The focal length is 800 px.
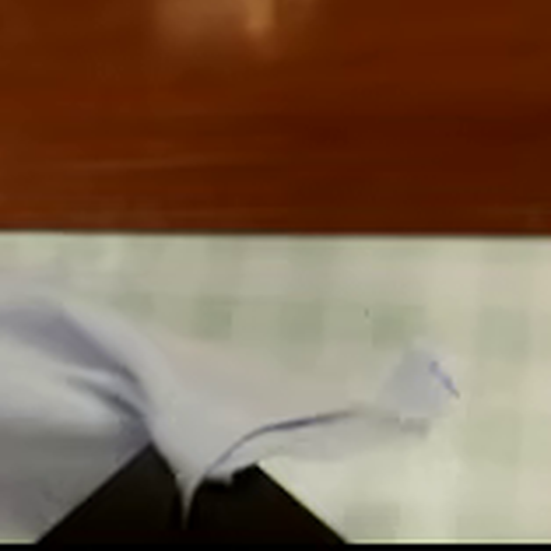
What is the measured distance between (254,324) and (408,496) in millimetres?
179

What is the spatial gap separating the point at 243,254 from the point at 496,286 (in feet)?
0.661

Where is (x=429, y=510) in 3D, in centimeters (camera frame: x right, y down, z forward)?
(10.9, 16.8, 58.7)

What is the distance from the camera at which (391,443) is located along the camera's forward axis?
603 millimetres

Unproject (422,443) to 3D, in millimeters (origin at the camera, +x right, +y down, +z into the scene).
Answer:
(106, 123, 600)

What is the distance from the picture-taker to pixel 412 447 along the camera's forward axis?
60.0 cm

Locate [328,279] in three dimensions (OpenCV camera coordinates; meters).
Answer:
(0.042, 0.003, 0.662)

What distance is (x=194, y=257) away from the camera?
2.283 feet

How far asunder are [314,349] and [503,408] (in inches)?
5.71

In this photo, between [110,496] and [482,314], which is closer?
[110,496]

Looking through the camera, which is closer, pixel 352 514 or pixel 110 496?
pixel 110 496

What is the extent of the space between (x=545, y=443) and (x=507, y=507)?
0.172 ft

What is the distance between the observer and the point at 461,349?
0.624 metres

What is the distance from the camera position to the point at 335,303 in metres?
0.656

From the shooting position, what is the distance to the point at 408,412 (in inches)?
24.03

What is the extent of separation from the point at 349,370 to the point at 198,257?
16.5 centimetres

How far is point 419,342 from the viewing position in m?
0.629

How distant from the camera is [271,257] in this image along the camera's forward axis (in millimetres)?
679

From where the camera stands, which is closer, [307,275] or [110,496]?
[110,496]

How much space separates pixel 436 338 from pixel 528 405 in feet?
0.257

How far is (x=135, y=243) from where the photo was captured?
0.714 meters
